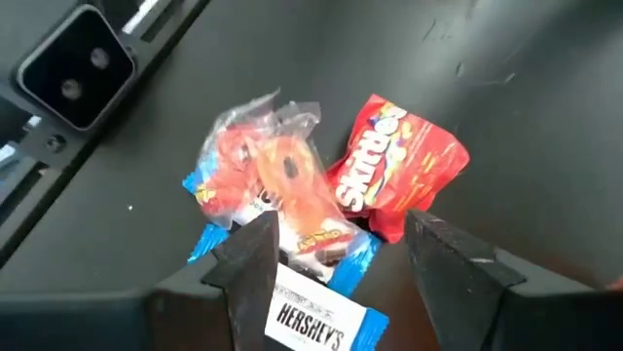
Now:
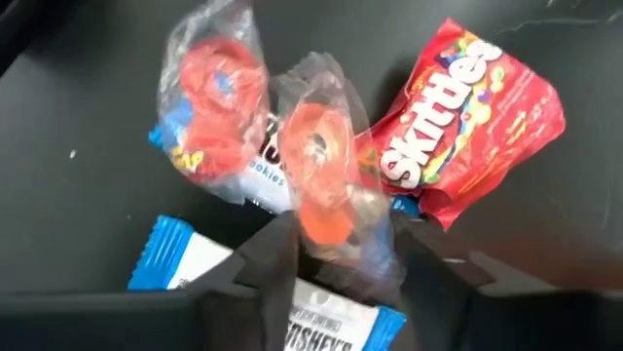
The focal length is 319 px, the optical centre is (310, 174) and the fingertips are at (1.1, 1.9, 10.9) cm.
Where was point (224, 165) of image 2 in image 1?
[229, 201]
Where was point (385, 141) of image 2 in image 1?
[337, 179]
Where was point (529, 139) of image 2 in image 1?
[441, 170]
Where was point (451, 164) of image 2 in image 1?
[383, 189]
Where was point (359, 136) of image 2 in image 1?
[320, 176]
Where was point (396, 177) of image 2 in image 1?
[347, 204]
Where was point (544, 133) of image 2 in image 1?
[452, 165]
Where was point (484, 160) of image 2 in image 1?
[407, 185]
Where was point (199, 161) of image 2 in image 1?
[211, 196]
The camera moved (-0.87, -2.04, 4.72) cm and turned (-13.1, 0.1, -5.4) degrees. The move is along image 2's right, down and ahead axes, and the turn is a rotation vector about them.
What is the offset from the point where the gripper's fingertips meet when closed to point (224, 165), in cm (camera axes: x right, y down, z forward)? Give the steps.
Match in image 1: (229, 201)
Lens distortion: small
Without the rotation = (229, 201) rotated by (13.1, -0.1, 5.4) degrees = (229, 120)
Disparity in y = 120 - 165 = -45 px
Pixels from centre = 120 - 174 = -54 px
Depth = (focal length × move down - pixels from centre × move ahead) / disparity = (319 × (-2.04) - (-54) × 4.72) / (-45) = (-650.76 - (-254.88)) / (-45) = -395.88 / (-45) = 8.8 cm
Right of the camera = (x - centre x) × depth / focal length = (224 - 310) × 8.8 / 319 = -2.4 cm
Down from the camera = (y - centre y) × depth / focal length = (165 - 174) × 8.8 / 319 = -0.2 cm
Offset = (right, down, depth) - fingertips = (-2.4, -0.2, 8.8) - (1.1, 1.9, 10.9) = (-3.5, -2.1, -2.1) cm
Between the fingers? no
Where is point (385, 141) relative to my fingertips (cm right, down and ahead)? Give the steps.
Match in image 1: (337, 179)
Lens distortion: small
Without the rotation = (337, 179) rotated by (13.1, -0.1, 5.4) degrees = (340, 108)
Disparity in x = 340 - 385 = -45 px
Pixels from centre = 340 - 310 = 30 px
Depth = (focal length × move right - pixels from centre × move ahead) / disparity = (319 × (-0.87) - 30 × 4.72) / (-45) = (-277.53 - 141.6) / (-45) = -419.13 / (-45) = 9.3 cm
Right of the camera = (x - centre x) × depth / focal length = (385 - 310) × 9.3 / 319 = 2.2 cm
Down from the camera = (y - centre y) × depth / focal length = (141 - 174) × 9.3 / 319 = -1.0 cm
Offset = (right, down, depth) - fingertips = (2.2, -1.0, 9.3) - (1.1, 1.9, 10.9) = (1.1, -2.9, -1.6) cm
Between the fingers? no
